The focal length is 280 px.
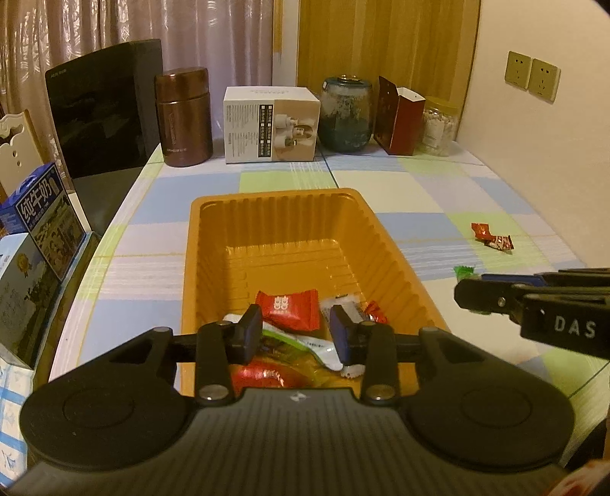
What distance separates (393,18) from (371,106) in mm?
263

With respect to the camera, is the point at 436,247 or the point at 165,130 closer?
the point at 436,247

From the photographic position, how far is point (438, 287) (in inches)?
12.88

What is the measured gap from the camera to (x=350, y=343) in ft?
0.308

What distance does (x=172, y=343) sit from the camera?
87mm

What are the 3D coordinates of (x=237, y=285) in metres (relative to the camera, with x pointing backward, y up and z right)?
(-0.322, -0.051, -0.068)

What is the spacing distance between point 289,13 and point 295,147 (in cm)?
44.0

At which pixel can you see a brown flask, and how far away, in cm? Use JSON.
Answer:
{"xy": [184, 118], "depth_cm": 48.7}

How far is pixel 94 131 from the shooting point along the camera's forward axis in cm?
63.2

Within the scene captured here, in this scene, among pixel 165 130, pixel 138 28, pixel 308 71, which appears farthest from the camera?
pixel 138 28

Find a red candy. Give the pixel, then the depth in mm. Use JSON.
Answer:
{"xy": [288, 306], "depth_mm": 268}

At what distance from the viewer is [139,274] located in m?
0.320

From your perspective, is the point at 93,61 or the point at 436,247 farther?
the point at 93,61

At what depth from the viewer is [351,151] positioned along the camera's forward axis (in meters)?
0.605

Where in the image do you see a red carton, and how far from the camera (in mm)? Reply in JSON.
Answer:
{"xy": [400, 116], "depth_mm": 555}

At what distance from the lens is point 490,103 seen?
1.900 ft

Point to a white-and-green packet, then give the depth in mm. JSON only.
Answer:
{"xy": [305, 343], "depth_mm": 242}

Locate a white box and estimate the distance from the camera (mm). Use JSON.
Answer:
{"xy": [270, 124], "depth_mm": 510}

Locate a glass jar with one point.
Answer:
(345,114)

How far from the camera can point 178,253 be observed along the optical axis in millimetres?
356

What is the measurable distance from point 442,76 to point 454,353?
2.680 ft

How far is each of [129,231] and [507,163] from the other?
2.764ft

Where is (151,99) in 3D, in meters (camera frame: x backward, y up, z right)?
(-0.691, 0.421, -0.432)
